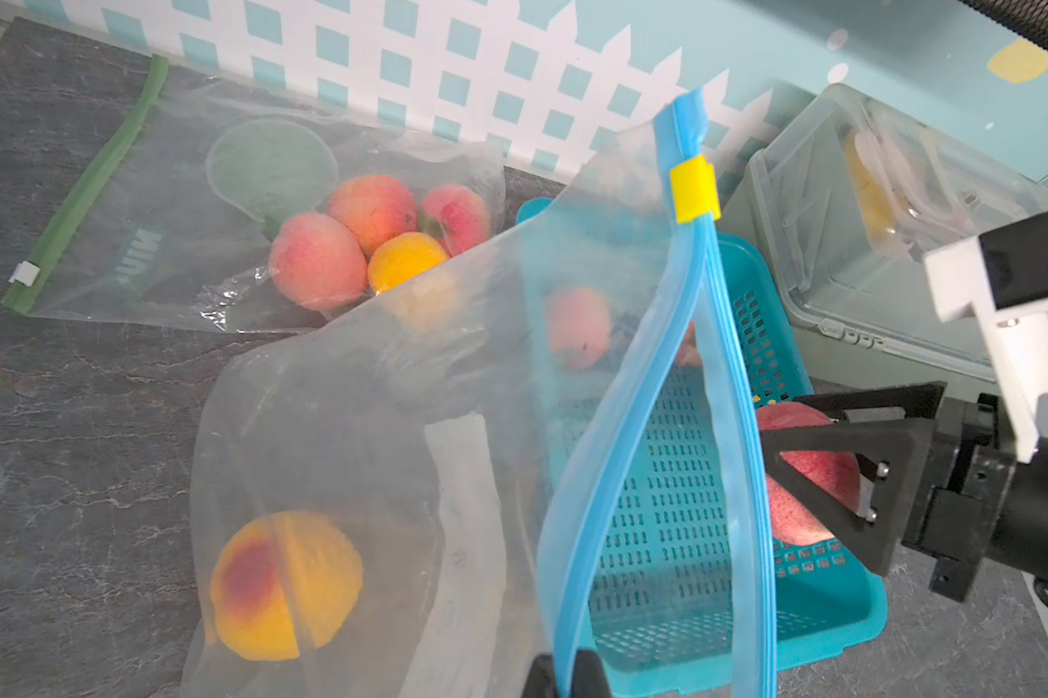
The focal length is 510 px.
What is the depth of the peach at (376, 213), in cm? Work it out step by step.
Actual span ~ 6.0 cm
Edges: (356, 179), (391, 238)
Span in pixels = sqrt((391 - 356)**2 + (238 - 179)**2) = 69 px
Depth = focal length * actual span / span in pixels = 510 * 6.0 / 69 = 44.3 cm
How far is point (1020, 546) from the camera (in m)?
0.221
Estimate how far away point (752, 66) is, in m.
0.554
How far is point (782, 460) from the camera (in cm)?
26.3
